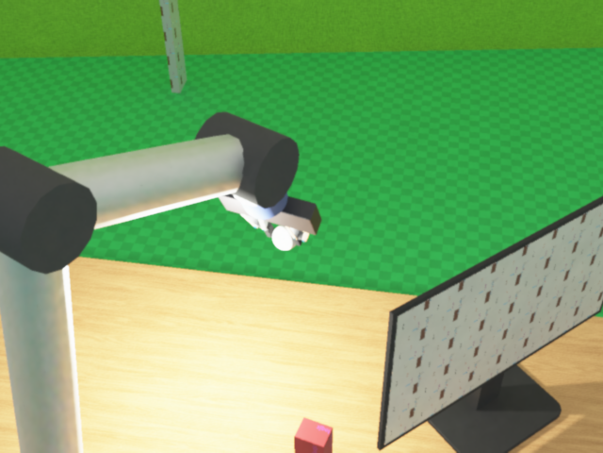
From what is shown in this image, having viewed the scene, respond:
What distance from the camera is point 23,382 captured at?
908mm

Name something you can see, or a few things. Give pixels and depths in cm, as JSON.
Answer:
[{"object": "monitor", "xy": [500, 330], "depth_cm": 129.5}, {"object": "ball", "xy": [283, 238], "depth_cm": 131.9}]

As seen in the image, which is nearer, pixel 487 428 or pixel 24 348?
pixel 24 348

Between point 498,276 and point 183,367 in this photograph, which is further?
point 183,367

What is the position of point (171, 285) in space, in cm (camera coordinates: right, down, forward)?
(-27.5, 12.4, 170.4)

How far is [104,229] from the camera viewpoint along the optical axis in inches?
111.73

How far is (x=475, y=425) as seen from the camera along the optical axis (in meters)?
1.428

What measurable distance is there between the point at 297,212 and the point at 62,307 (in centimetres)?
40.5

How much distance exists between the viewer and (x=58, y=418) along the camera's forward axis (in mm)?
948

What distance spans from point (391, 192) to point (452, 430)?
162.9 cm

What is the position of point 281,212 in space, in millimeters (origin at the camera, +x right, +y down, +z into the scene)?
(-30, -20, 1180)

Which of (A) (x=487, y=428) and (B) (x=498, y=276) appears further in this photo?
(A) (x=487, y=428)

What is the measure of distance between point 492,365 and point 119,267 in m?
0.826

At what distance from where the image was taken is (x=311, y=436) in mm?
1214

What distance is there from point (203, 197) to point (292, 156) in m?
0.144

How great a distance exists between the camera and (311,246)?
276.4 centimetres

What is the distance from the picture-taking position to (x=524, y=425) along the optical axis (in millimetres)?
1427

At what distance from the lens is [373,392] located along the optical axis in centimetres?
149.5
